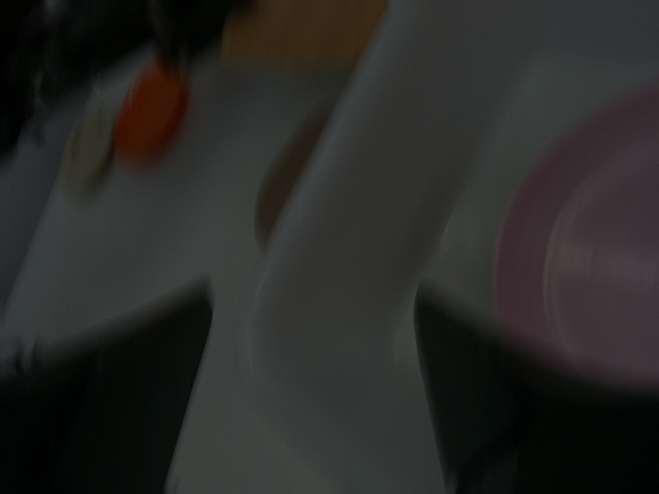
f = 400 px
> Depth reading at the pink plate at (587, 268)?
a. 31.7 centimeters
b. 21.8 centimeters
b. 21.8 centimeters
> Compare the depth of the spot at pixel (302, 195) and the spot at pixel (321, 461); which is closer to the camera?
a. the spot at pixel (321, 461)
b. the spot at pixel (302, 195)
a. the spot at pixel (321, 461)
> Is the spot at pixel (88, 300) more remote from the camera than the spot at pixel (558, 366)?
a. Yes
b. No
a. Yes
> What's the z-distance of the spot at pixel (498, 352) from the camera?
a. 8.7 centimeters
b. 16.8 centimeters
a. 8.7 centimeters
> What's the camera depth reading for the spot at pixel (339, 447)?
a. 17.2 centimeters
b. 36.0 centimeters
a. 17.2 centimeters
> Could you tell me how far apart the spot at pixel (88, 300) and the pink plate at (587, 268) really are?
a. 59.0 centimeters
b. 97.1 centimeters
a. 59.0 centimeters
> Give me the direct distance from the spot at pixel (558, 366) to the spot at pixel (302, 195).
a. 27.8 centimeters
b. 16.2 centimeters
b. 16.2 centimeters
